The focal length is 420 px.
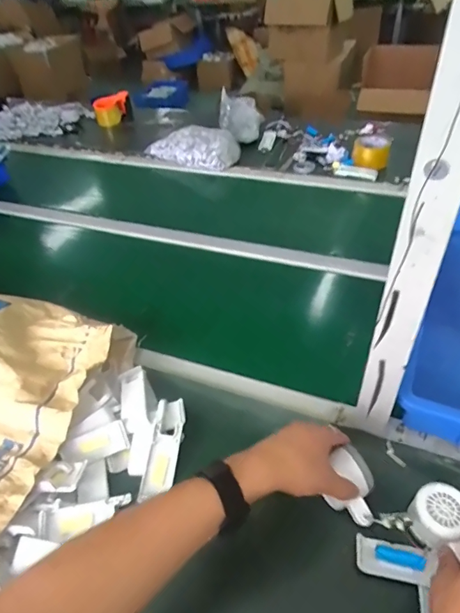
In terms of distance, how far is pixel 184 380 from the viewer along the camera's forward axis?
26.38 inches

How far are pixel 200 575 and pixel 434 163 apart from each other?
0.49 m

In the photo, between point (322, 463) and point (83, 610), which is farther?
point (322, 463)

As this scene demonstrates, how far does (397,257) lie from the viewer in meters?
0.38

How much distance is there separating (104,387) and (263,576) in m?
0.33

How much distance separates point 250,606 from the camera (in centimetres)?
46.7

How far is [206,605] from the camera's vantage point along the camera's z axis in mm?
472

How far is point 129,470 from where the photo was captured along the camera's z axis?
570 millimetres

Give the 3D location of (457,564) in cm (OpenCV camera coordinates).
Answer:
(21.3, 24.2, 39.6)

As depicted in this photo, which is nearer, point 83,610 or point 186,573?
point 83,610

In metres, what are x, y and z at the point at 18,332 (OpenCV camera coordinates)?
(-0.348, 0.043, 0.697)

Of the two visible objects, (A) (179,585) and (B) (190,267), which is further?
(B) (190,267)

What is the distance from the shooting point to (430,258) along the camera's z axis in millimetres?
369

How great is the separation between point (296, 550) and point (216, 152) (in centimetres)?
106.0

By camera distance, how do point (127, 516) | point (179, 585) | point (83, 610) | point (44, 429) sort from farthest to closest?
point (44, 429)
point (179, 585)
point (127, 516)
point (83, 610)

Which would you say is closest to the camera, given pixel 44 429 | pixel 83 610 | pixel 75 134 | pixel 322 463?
pixel 83 610

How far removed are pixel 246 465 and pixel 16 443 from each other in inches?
14.27

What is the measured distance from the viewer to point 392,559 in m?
0.46

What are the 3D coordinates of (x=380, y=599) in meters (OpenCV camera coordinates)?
(0.156, 0.304, 0.437)

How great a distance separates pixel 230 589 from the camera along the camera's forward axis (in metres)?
0.48

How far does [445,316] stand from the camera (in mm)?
699

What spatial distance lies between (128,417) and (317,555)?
30.1 cm

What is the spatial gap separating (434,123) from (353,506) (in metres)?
0.41
